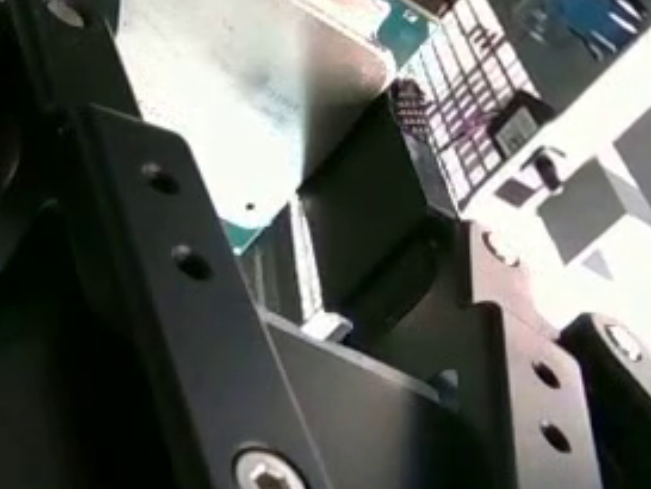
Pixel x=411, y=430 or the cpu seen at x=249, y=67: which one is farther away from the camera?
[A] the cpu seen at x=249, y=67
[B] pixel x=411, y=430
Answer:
[A] the cpu seen at x=249, y=67
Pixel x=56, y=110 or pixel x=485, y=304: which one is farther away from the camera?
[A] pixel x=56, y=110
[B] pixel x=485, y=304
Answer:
[B] pixel x=485, y=304
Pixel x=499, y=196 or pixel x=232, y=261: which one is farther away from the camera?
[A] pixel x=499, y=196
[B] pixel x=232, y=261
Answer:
[A] pixel x=499, y=196
